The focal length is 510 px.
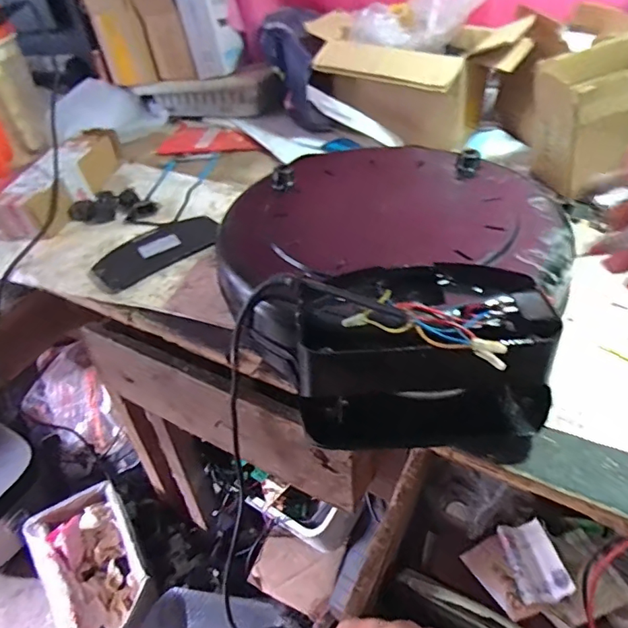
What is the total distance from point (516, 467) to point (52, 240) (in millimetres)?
615

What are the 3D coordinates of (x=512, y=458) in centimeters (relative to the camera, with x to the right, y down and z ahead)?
(15.2, 11.1, 40.5)

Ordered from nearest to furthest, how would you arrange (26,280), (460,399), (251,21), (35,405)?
(460,399) < (26,280) < (251,21) < (35,405)

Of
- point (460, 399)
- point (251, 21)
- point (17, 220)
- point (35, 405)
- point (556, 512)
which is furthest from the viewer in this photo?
point (35, 405)

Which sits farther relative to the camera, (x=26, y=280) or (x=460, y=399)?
(x=26, y=280)

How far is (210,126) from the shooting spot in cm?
94.0

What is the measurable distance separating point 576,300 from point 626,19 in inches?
17.36

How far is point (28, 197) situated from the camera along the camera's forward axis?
66.1 centimetres

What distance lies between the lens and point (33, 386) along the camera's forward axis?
1189mm

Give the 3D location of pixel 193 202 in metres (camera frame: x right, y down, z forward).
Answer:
(-0.177, -0.163, 0.725)

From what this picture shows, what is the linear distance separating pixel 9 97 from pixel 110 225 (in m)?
0.301

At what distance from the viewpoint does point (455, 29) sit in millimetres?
694

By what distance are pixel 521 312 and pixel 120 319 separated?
0.426 meters

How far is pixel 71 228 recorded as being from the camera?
702 millimetres

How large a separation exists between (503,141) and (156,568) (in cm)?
104.8

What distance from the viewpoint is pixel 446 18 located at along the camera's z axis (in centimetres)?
66.7

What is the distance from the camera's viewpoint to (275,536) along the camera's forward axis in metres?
0.993

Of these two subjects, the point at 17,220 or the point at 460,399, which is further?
the point at 17,220

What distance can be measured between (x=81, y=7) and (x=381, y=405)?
0.972 meters

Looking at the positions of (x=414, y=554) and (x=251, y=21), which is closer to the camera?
(x=414, y=554)

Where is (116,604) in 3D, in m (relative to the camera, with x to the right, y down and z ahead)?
(-0.374, 0.546, 0.958)

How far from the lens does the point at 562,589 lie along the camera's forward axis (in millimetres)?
433

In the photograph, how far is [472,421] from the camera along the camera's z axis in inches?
15.68
